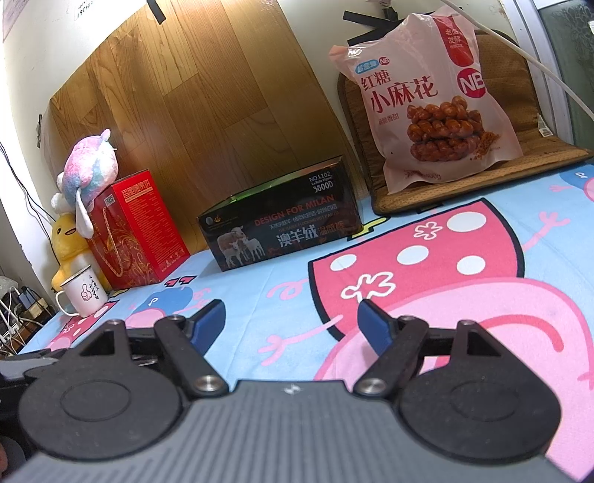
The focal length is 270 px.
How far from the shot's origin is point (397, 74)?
0.988 ft

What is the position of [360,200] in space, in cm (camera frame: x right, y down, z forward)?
(11.4, -6.3, 43.7)

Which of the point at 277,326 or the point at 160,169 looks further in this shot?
the point at 160,169

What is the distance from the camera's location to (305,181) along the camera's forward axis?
0.998 ft

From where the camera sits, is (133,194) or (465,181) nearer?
(465,181)

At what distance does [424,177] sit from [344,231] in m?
0.144

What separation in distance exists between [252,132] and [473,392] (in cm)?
45.9

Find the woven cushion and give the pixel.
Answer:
(535,149)

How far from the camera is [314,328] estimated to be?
0.194 m

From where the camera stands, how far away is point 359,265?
9.68 inches

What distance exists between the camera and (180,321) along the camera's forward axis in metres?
0.093

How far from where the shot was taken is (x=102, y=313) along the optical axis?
1.373ft

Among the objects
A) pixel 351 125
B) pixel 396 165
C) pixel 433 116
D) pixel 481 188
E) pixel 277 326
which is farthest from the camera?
pixel 351 125

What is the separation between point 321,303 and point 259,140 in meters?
0.323

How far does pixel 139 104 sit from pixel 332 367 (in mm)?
561

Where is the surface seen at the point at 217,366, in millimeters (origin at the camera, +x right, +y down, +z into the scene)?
(-56, 99, 195)

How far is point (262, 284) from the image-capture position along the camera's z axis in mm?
290

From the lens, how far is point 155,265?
454 mm
